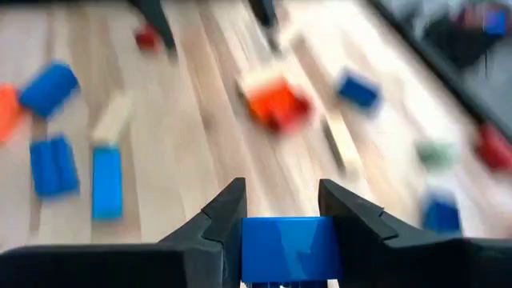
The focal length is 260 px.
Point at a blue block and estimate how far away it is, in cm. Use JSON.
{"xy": [50, 88], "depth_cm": 30.1}
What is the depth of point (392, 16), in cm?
51.7
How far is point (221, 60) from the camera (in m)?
0.41
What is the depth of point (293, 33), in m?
0.47
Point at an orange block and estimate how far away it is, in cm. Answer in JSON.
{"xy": [11, 110], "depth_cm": 28.9}
